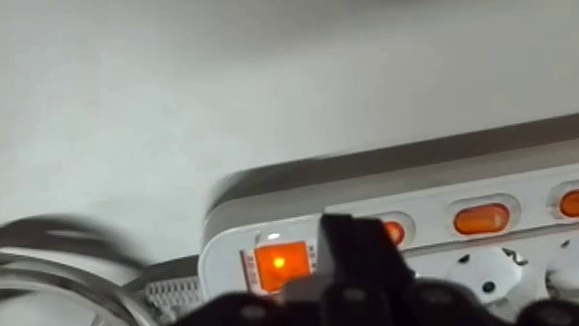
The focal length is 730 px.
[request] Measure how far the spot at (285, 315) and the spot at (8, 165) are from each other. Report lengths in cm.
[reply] 23.2 cm.
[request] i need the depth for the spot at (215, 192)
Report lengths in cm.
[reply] 33.1 cm.
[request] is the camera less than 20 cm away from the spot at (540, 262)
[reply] No.
